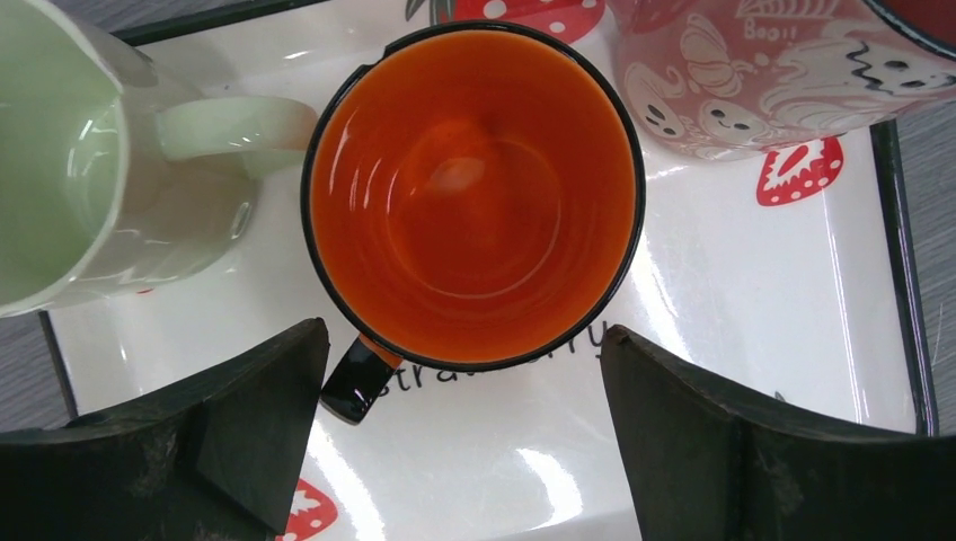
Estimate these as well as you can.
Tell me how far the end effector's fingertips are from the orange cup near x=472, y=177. 2.4 inches
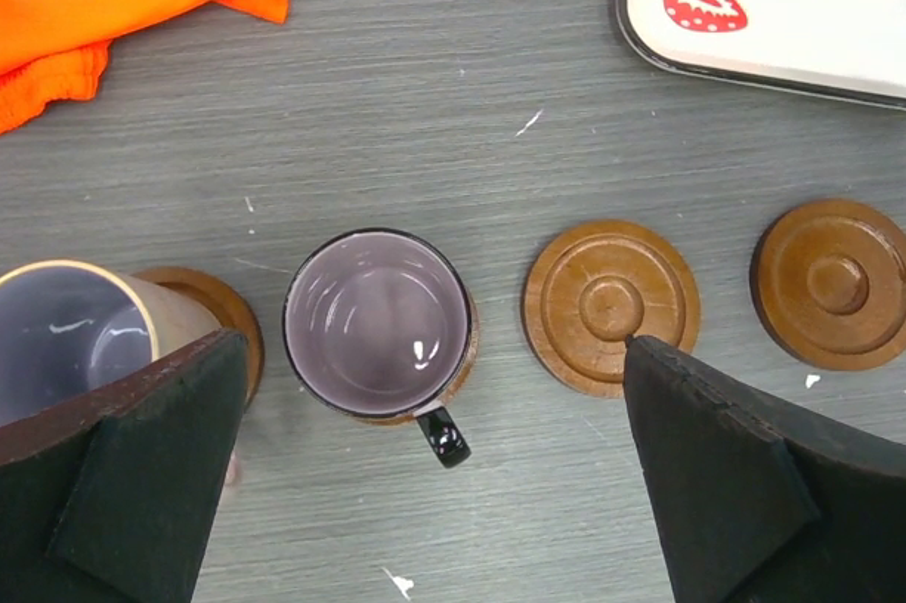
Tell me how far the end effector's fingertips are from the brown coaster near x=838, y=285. 14.1 inches
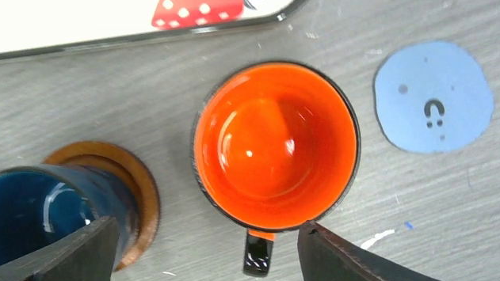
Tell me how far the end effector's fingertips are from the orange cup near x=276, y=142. 5.2 inches
